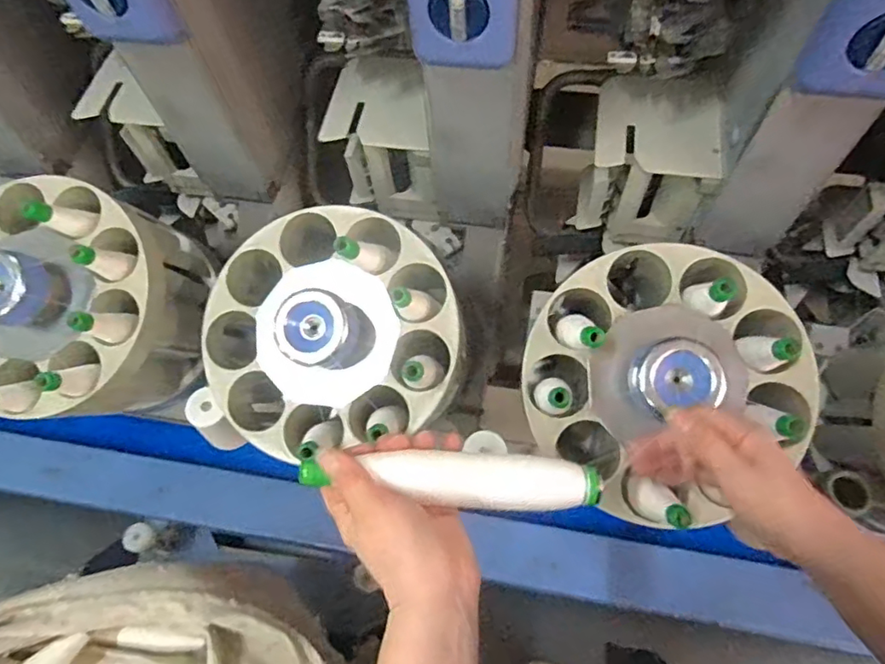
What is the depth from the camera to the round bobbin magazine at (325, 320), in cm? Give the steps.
Opposite edges: (200, 336), (466, 336)
Actual span parallel to the image plane ≈ 25.9 cm
Span in pixels = 466 - 200 = 266 px
Focal length ≈ 570 px
Distance = focal length · actual span / span in pixels = 570 · 25.9 / 266 = 55.5 cm
